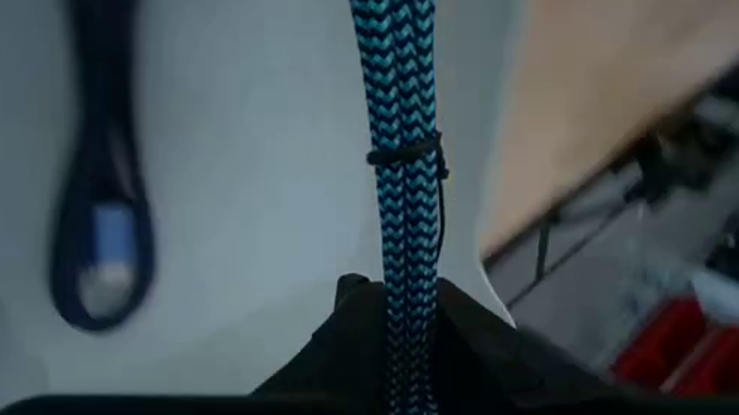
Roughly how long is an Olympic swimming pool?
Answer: 50 metres
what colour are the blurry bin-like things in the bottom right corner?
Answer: Red
What's the range from the camera to the spot near (257, 170)? Use a full sentence.
Answer: The spot near (257, 170) is at a depth of 17.1 cm.
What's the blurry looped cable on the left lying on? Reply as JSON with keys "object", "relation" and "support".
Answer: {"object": "looped cable", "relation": "on", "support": "pale white surface"}
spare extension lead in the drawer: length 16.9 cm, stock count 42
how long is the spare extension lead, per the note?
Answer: 16.9 cm
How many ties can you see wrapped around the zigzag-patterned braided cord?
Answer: There is one tie around the braided cord.
